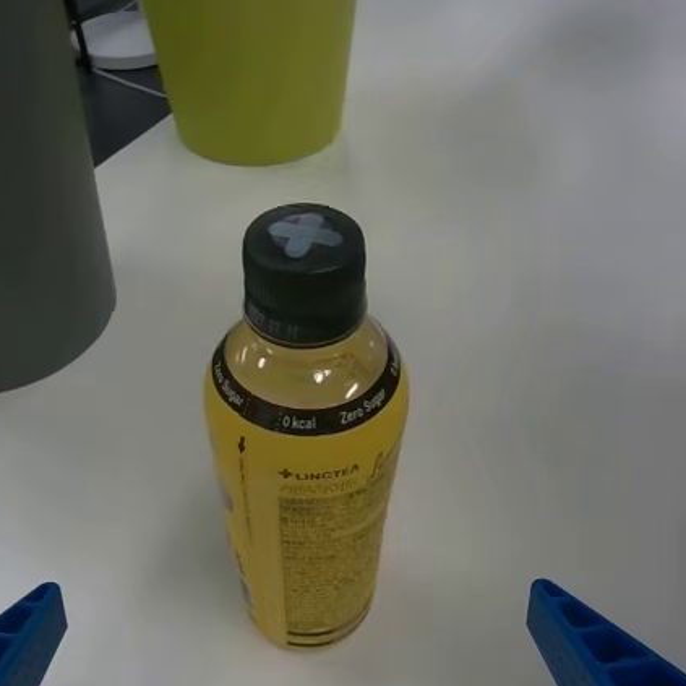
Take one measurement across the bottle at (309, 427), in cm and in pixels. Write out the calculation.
True span ~ 5.9 cm
Endpoints: (205, 408), (400, 444)
Apparent span = sqrt((400 - 205)**2 + (444 - 408)**2) = 198 px
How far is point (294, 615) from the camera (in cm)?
26.1
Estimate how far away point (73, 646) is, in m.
0.299
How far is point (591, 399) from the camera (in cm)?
38.8
